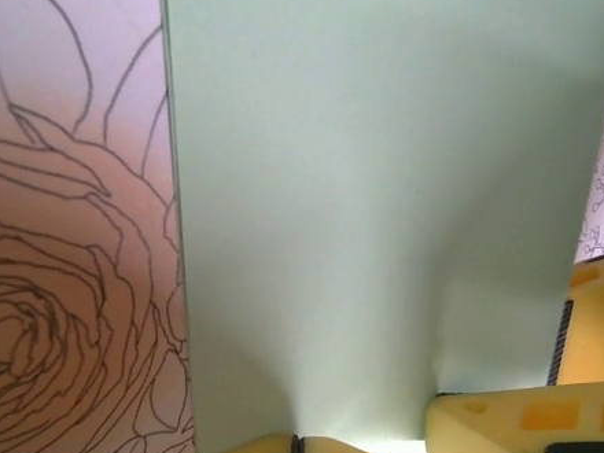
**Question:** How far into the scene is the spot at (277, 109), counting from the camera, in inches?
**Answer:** 2.7

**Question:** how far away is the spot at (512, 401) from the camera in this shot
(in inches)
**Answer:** 4.0

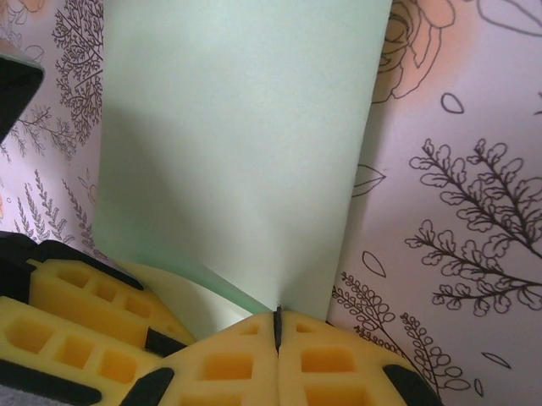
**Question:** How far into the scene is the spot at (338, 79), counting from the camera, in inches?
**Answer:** 2.8

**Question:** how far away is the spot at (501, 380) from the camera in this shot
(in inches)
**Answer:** 2.6

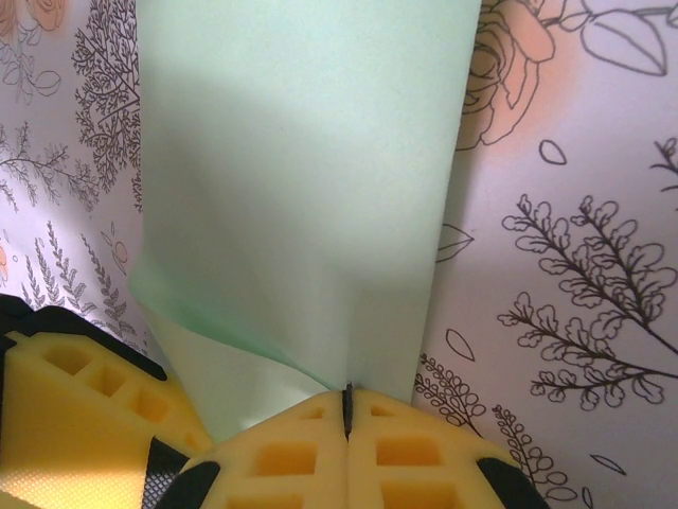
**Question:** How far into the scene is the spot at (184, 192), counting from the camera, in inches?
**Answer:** 4.3

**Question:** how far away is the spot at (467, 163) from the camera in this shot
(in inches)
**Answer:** 2.7

